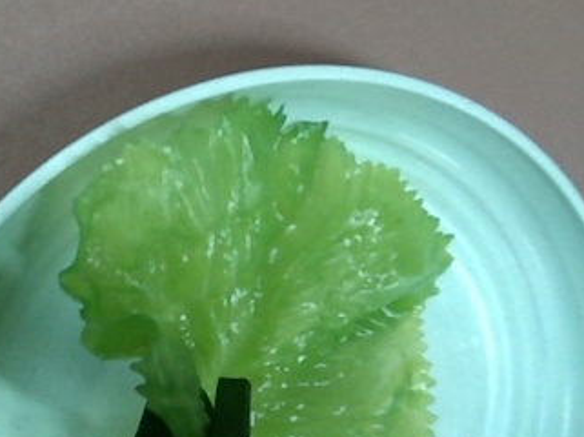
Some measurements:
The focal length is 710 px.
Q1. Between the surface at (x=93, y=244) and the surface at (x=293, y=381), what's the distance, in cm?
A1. ~5.2 cm

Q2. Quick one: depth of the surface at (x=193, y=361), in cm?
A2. Roughly 14.0 cm.

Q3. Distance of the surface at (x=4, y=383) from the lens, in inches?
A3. It's roughly 6.0 in from the lens.

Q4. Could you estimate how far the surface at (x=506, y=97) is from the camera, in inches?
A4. 8.0 in.

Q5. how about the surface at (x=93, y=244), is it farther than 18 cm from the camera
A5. No.

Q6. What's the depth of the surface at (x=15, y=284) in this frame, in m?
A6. Close to 0.148 m.

